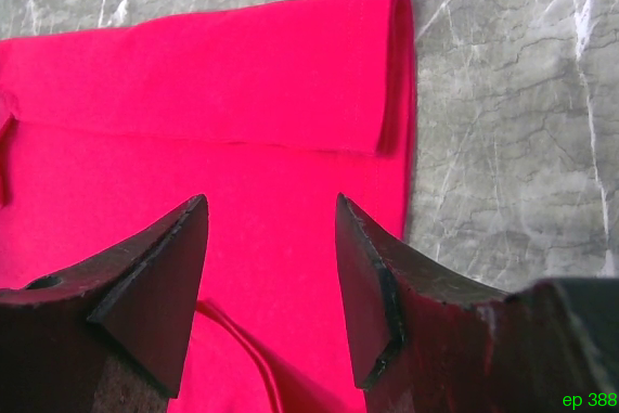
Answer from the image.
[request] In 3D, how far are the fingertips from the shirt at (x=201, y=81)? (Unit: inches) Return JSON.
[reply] {"answer_in": 5.9}
